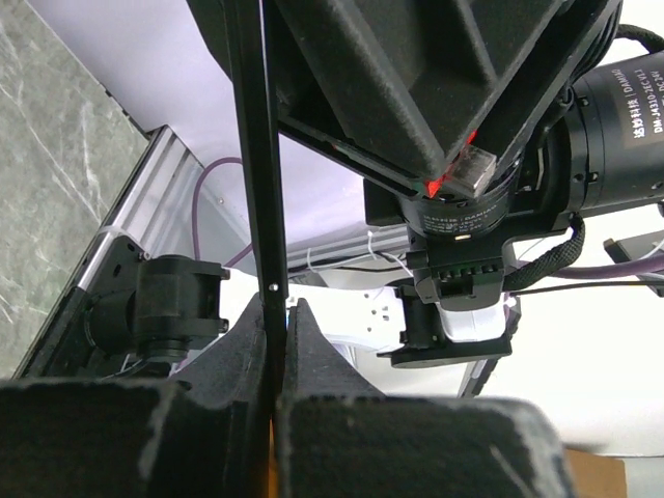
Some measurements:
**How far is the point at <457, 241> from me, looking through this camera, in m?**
0.222m, roughly.

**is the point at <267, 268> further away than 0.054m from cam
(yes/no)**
yes

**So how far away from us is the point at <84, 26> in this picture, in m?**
Close to 0.491m.

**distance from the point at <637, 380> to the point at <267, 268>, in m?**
I get 1.768m.

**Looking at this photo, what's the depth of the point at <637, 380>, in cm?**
Roughly 149.5cm from the viewpoint.

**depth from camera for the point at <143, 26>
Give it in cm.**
Roughly 49.4cm.

